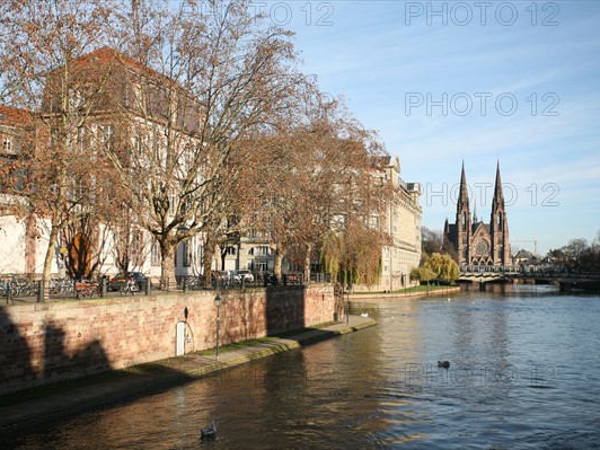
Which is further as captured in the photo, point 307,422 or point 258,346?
point 258,346

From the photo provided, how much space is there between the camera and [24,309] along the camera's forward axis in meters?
24.6

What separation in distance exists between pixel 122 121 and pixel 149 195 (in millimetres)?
4272

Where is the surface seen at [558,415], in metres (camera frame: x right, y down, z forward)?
(10.54, 7.76, 27.23)

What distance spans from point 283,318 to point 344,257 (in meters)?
28.7

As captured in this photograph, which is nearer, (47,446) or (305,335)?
(47,446)

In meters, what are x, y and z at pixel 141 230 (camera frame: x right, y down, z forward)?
(-10.84, 0.39, 45.31)

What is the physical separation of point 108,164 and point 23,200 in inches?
257

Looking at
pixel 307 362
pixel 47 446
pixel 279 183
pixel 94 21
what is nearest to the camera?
pixel 47 446

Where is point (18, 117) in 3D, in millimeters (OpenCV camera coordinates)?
(-12597, -4796, 29560)

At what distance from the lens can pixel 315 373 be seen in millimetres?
33922

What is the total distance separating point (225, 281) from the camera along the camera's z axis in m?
43.1

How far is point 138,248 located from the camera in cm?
5035

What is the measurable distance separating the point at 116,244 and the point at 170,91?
16.3m

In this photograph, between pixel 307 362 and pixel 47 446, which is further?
pixel 307 362

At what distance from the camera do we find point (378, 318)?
220 ft

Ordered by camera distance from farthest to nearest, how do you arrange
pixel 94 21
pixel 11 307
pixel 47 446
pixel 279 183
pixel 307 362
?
pixel 279 183, pixel 307 362, pixel 94 21, pixel 11 307, pixel 47 446

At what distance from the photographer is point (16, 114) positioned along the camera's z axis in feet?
97.2

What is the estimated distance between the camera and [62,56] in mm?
31751

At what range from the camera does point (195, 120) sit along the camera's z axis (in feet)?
140

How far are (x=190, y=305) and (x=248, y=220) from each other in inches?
273

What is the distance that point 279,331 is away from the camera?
48.5m

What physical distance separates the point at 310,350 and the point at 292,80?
16926mm
